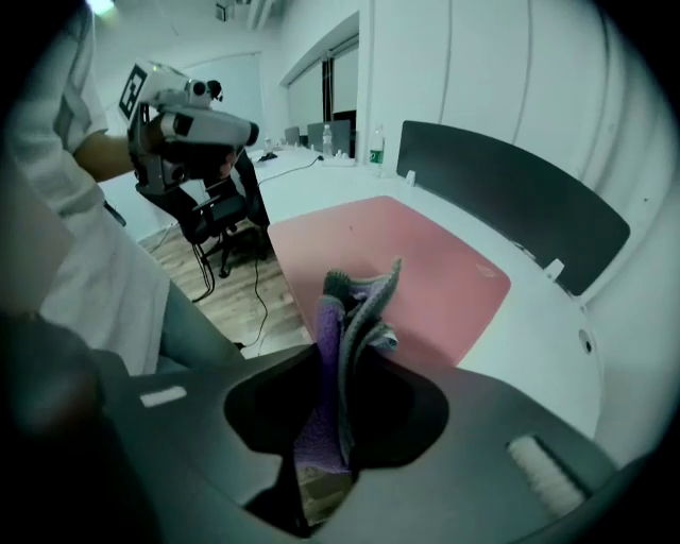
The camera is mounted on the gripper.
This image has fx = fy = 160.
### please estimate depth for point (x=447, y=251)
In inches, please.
12.4 in

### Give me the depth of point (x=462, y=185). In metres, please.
0.425 m

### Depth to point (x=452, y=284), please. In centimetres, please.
25.4 cm

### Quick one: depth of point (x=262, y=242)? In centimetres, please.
149.7 cm

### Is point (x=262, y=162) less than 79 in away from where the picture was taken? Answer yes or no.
Yes

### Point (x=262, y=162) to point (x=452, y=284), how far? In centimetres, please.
149.4 cm

